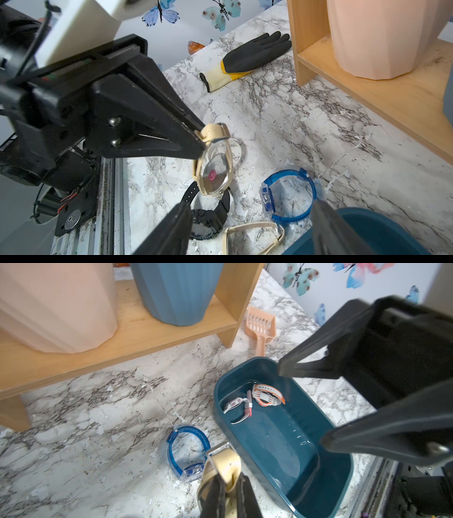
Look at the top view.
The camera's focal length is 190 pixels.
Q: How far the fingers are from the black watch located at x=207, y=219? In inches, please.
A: approx. 7.1 inches
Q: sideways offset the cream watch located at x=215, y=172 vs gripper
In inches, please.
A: left by 0.9 inches
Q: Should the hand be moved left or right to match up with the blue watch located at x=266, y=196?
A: right
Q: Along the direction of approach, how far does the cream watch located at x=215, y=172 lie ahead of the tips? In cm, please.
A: approx. 4.9 centimetres
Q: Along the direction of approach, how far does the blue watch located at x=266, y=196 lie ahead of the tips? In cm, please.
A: approx. 11.2 centimetres
